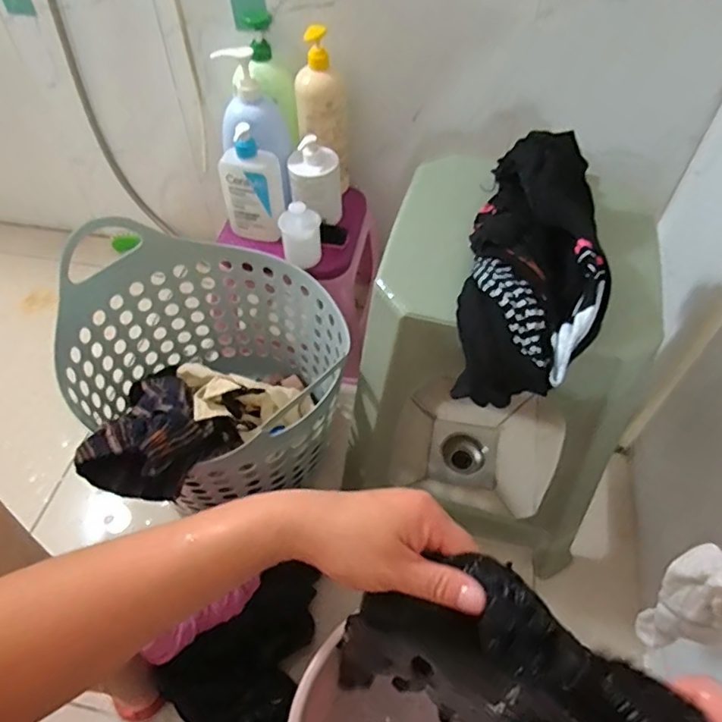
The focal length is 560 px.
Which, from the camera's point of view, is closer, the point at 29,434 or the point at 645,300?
the point at 645,300

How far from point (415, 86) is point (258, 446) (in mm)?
667

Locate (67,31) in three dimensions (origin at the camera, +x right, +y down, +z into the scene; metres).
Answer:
(-0.517, -0.581, 0.979)

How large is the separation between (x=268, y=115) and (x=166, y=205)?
467mm

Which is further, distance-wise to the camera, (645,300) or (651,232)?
(651,232)

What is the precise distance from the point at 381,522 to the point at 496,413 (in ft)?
2.59

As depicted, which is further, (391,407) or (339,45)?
(339,45)

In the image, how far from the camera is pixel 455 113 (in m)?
0.97

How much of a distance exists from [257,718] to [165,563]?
544 millimetres

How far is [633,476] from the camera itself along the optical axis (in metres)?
1.00

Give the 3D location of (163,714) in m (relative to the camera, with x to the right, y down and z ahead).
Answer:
(-0.276, 0.494, 0.776)

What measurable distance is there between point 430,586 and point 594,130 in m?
0.89

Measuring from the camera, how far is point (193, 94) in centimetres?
103.9

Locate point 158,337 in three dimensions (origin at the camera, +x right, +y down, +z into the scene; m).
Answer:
(-0.357, -0.042, 0.978)

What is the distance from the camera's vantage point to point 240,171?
86.4 centimetres

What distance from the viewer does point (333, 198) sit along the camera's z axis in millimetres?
955

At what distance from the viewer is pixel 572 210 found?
58.3 centimetres

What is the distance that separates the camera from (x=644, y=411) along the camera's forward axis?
963mm

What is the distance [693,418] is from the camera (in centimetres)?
80.6

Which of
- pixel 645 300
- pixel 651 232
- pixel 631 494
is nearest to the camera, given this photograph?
pixel 645 300

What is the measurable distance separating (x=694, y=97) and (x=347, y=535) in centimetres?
91.0

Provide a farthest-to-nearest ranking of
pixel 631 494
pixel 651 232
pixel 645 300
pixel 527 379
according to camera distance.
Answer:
pixel 631 494 > pixel 651 232 > pixel 645 300 > pixel 527 379

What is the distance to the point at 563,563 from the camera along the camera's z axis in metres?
0.89
